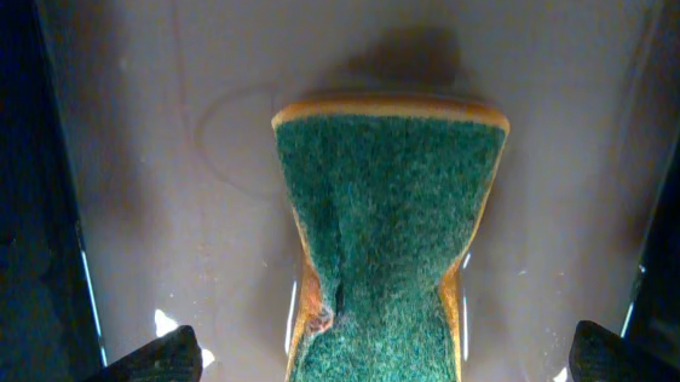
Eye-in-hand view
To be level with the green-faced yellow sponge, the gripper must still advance 1.4 centimetres.
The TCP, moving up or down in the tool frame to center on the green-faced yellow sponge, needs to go 4.3 centimetres up.
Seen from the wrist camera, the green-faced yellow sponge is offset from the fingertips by 0.1 centimetres right.
